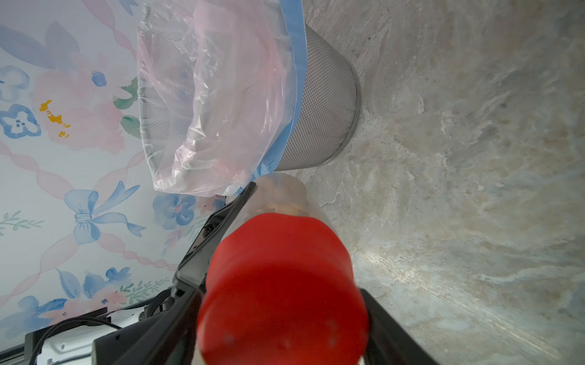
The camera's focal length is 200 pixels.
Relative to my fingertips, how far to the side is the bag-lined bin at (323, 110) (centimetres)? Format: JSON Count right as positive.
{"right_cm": 6}
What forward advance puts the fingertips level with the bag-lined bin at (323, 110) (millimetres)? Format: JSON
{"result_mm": 233}
